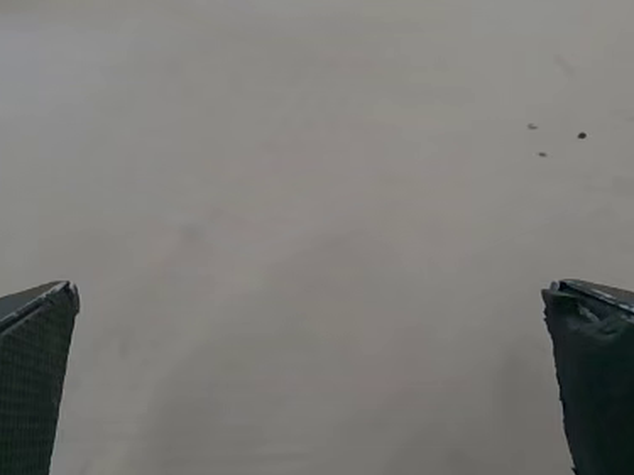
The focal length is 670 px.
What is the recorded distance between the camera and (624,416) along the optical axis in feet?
0.27

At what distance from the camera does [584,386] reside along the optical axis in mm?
91

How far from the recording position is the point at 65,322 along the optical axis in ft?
0.30

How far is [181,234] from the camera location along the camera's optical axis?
0.18 meters

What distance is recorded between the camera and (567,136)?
0.19 meters

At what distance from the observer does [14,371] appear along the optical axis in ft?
0.24

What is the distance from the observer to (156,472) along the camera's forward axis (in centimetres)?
11.9

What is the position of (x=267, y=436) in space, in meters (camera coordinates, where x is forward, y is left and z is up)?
(0.129, 0.010, -0.039)

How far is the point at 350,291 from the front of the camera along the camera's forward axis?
6.26 inches

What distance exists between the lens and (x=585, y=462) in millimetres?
89
